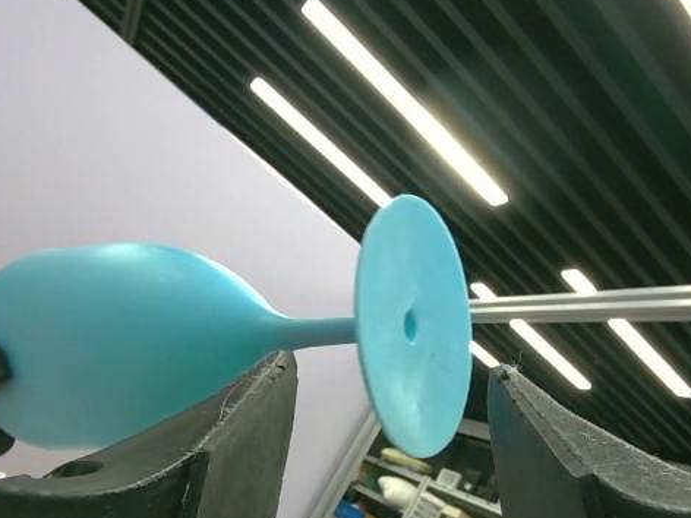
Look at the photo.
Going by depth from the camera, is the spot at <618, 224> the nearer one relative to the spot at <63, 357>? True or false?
False

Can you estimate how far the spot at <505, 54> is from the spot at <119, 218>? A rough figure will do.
5 feet

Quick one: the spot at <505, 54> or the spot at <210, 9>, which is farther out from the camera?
The spot at <210, 9>

